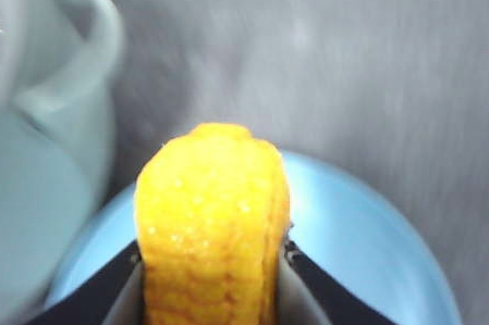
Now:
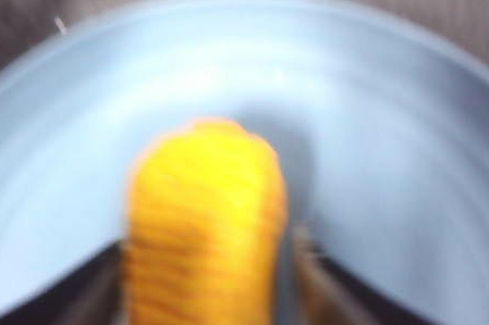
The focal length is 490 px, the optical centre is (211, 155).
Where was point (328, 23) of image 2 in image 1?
[320, 177]
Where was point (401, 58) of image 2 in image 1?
[355, 201]
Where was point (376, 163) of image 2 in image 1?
[338, 253]
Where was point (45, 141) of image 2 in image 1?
hidden
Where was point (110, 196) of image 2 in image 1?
hidden
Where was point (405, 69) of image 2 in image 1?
[356, 206]
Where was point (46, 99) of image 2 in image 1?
hidden
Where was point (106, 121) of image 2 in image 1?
hidden
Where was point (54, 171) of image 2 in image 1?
hidden
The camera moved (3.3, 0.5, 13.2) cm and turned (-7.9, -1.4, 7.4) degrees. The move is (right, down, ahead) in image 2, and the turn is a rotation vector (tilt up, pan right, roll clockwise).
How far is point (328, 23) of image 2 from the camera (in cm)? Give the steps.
In image 1: (320, 177)
Lens distortion: small
Corrected for the turn = (320, 177) rotated by (7.9, 1.4, -7.4) degrees = (331, 94)
Parallax in y = 94 − 23 = 71 px
Pixels from centre = 94 − 155 = -61 px
Depth = (focal length × move down − pixels from centre × move ahead) / parallax = (490 × 0.5 − (-61) × 13.2) / 71 = (245 − (-805.2)) / 71 = 1050.2 / 71 = 14.8 cm
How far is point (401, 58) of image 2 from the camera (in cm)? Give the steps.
In image 1: (355, 201)
Lens distortion: small
Corrected for the turn = (355, 201) rotated by (7.9, 1.4, -7.4) degrees = (368, 114)
Parallax in y = 114 − 58 = 56 px
Pixels from centre = 114 − 155 = -41 px
Depth = (focal length × move down − pixels from centre × move ahead) / parallax = (490 × 0.5 − (-41) × 13.2) / 56 = (245 − (-541.2)) / 56 = 786.2 / 56 = 14.0 cm
